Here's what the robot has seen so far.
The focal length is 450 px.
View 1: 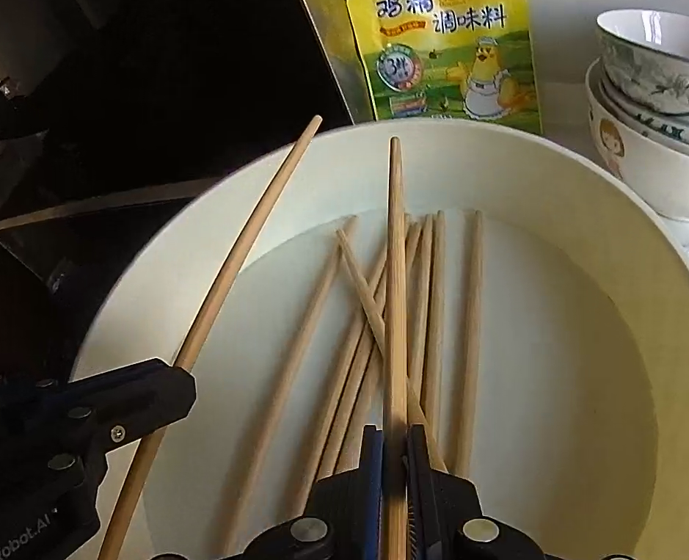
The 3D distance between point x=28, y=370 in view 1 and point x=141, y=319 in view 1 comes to 97 mm.
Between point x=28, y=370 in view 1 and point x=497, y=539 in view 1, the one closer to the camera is point x=497, y=539 in view 1.
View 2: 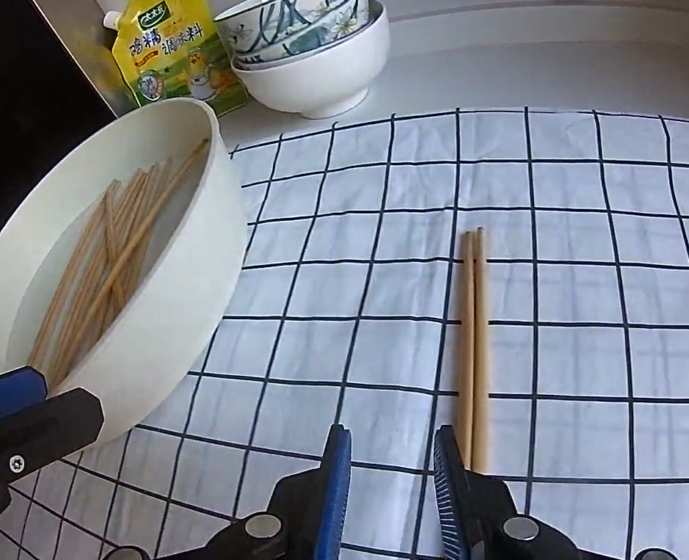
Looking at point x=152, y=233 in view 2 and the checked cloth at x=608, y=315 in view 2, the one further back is point x=152, y=233 in view 2.
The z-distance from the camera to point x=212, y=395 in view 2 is 250 mm.
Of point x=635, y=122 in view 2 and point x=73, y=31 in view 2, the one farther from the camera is point x=73, y=31 in view 2.
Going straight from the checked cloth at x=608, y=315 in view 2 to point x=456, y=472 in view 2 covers 155 mm.
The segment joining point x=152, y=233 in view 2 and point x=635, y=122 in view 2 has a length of 350 mm.
